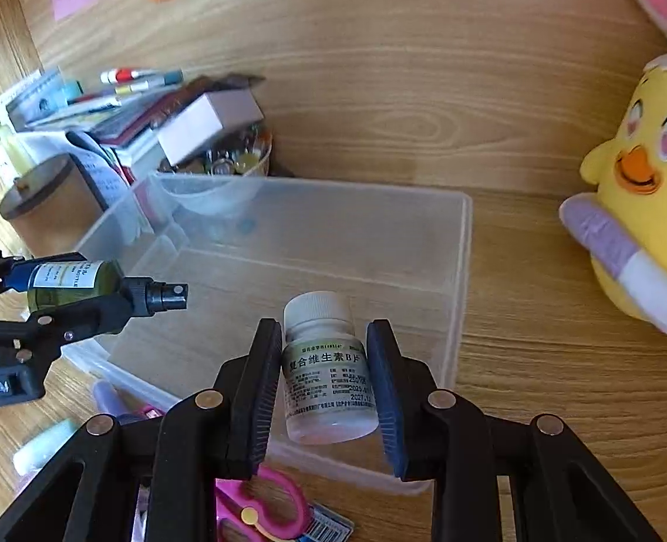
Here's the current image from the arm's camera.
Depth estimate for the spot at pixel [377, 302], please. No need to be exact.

~25 centimetres.

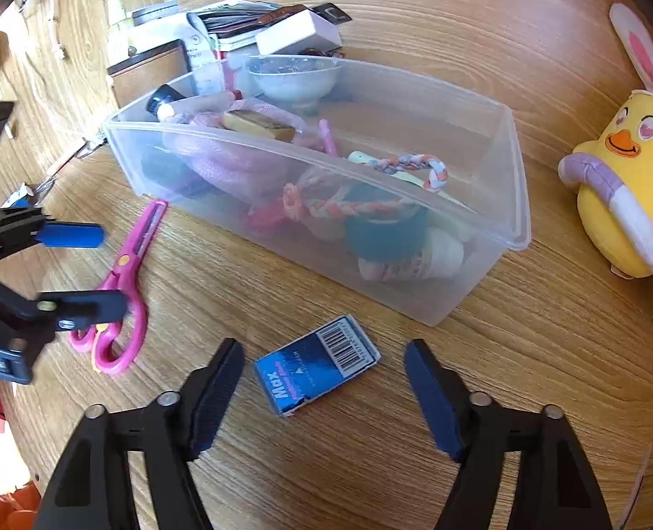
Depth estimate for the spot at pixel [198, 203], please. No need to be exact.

~16 centimetres.

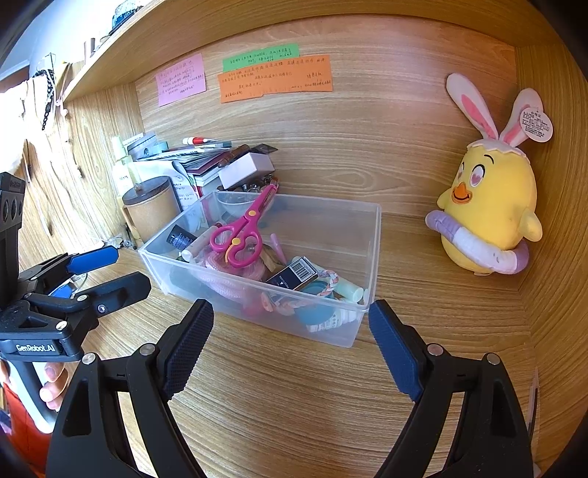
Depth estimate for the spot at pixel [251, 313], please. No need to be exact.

~22 centimetres.

